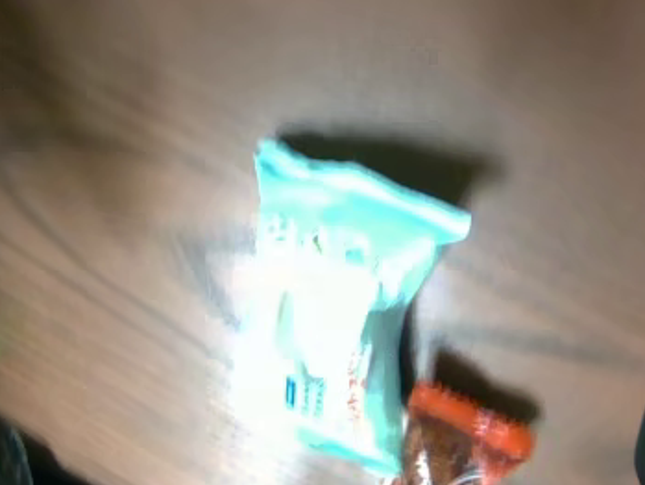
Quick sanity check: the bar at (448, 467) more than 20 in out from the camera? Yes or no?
no
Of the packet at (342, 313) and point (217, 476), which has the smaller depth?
packet at (342, 313)
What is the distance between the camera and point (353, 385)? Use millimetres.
221
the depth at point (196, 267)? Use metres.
0.268
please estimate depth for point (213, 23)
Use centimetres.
22.9
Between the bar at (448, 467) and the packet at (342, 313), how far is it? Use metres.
0.078
